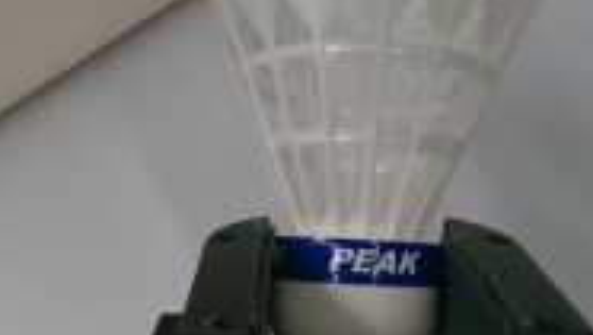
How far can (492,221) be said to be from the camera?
173mm

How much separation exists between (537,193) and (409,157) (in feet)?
0.357

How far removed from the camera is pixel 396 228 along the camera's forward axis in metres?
0.080

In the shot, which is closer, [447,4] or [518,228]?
[447,4]

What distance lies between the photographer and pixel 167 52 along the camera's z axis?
219 mm

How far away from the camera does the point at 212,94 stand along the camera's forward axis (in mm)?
209

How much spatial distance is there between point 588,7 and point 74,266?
0.159m

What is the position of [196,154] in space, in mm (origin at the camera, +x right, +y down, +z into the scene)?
(-29, -3, 200)

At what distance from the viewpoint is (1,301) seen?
0.192 meters

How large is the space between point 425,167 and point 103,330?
0.131m

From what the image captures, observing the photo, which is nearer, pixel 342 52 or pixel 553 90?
pixel 342 52

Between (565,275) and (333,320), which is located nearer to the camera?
(333,320)

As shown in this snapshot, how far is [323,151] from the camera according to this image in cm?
7.7

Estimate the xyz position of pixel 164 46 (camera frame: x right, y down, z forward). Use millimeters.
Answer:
(-41, -38, 220)

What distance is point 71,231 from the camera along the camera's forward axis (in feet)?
0.649

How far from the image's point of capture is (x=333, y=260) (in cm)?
8.0

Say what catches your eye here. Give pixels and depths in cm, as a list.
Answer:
- white plastic shuttlecock (377, 81): 7.4 cm

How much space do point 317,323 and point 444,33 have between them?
3.6 cm
